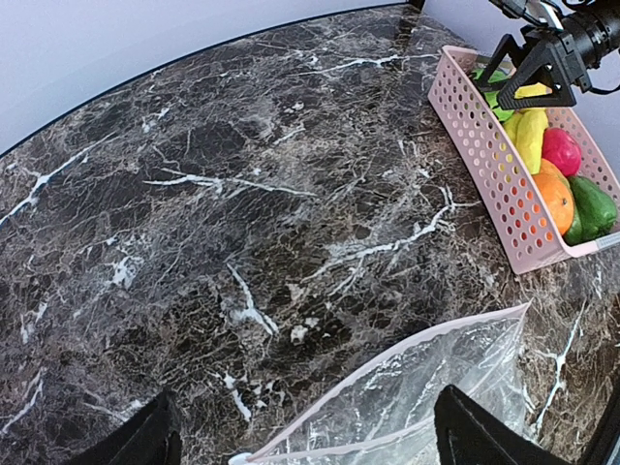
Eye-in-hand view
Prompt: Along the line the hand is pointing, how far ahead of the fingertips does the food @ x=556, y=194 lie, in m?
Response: 0.192 m

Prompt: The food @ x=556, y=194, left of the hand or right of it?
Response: Right

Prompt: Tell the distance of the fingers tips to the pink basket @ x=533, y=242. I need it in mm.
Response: 285 mm

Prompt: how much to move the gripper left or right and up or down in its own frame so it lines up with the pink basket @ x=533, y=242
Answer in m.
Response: 0.220 m right, then 0.029 m down

